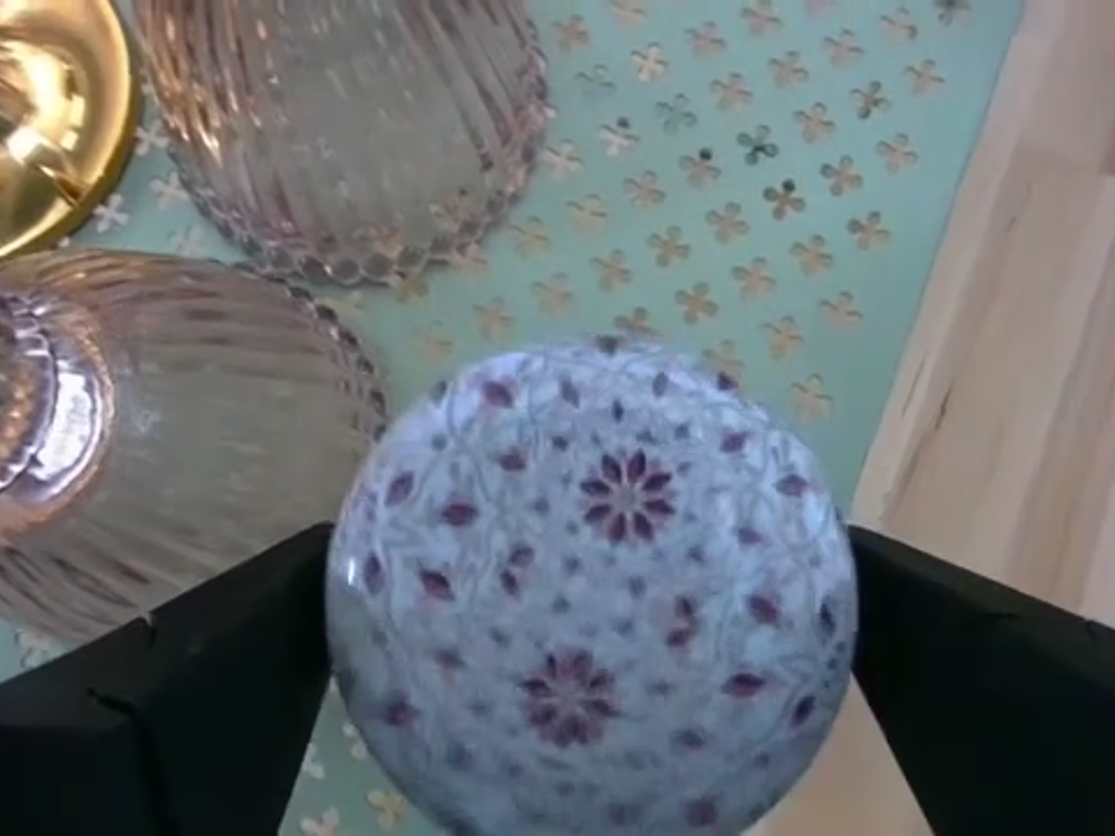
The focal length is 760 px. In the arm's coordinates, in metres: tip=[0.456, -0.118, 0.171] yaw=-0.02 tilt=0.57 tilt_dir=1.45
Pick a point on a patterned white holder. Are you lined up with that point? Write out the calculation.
Patterned white holder: at (591, 588)
Where the gripper would land: (591, 557)
Error right in the picture ~ -0.004 m
Error up in the picture ~ -0.005 m
Picture right, in the arm's axes = (cos(yaw), sin(yaw)) = (cos(-0.02), sin(-0.02)) = (1.000, -0.020)
Picture up, in the arm's axes = (-sin(yaw), cos(yaw)) = (0.020, 1.000)
Move = error right * picture right + error up * picture up = -0.004 * (1.000, -0.020) + (-0.005) * (0.020, 1.000) = (-0.004, -0.005) m
Goal = tip + move = (0.456, -0.118) + (-0.004, -0.005) = (0.452, -0.123) m
Distance to move = sqrt((-0.004)**2 + (-0.005)**2) = 0.006 m
Lined up (within 0.02 m)? 0.006 < 0.02, so yes
